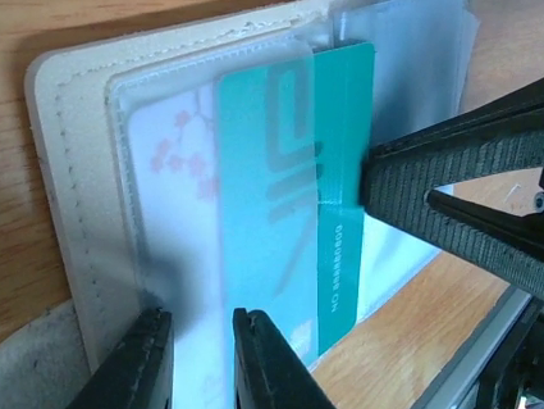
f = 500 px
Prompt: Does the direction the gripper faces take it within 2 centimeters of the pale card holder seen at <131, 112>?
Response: Nope

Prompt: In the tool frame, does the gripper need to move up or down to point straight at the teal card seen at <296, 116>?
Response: up

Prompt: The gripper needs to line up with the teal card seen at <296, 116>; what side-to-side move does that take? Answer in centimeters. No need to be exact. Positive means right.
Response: 2

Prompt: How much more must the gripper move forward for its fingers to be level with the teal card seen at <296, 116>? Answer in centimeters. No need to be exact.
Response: 3

